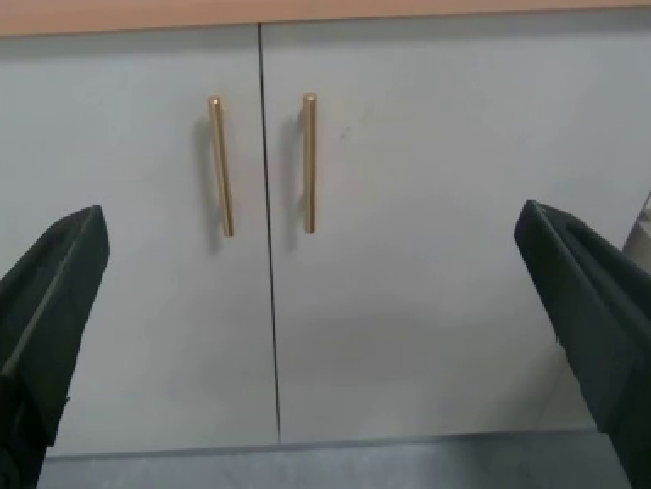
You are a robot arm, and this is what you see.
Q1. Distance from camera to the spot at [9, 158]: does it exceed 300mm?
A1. yes

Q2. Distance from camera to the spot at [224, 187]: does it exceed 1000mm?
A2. no

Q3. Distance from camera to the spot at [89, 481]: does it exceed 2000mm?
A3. no

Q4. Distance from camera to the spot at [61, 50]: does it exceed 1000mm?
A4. no

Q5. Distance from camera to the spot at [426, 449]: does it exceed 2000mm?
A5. no

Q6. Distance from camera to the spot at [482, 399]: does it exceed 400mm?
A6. yes

